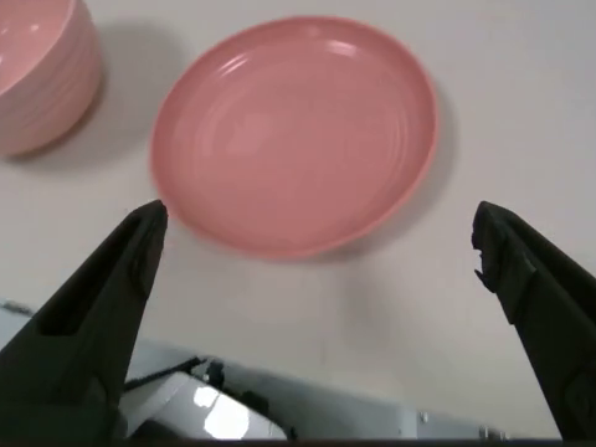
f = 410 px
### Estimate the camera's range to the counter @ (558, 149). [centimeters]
about 21.3 cm

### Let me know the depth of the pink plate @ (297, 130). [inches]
about 9.8 in

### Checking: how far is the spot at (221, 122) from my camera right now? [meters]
about 0.261 m

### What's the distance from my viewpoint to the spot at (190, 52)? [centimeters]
about 29.6 cm

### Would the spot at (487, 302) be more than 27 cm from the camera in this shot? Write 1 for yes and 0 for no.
0

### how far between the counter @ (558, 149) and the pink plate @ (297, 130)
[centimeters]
about 14.3 cm

